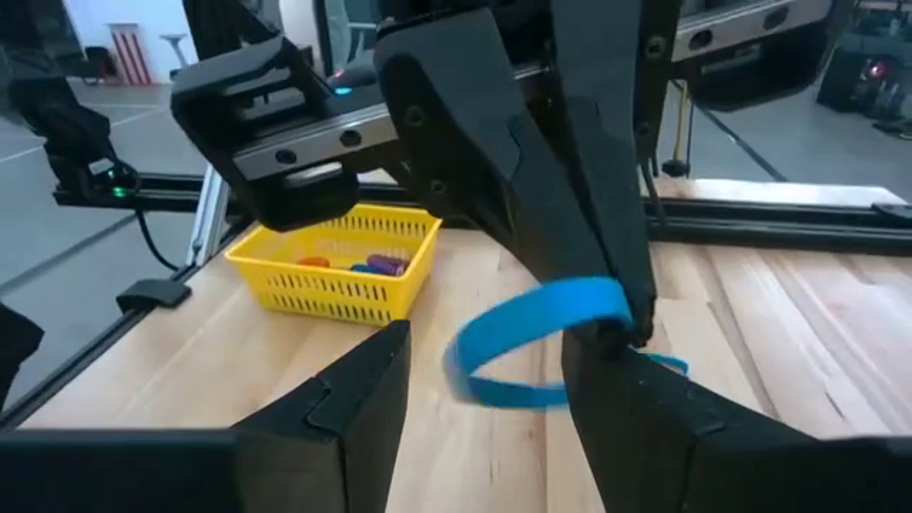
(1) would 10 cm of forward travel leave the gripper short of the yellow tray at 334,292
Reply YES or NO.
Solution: YES
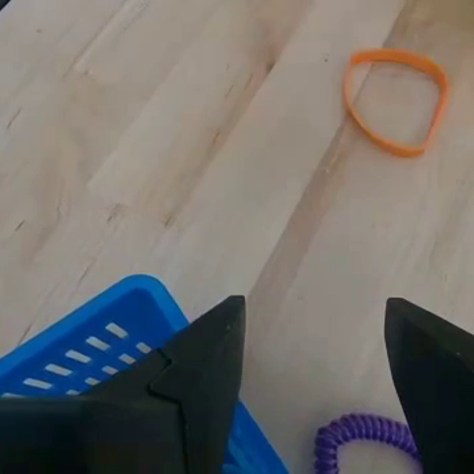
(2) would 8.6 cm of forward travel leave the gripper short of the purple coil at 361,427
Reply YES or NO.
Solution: NO
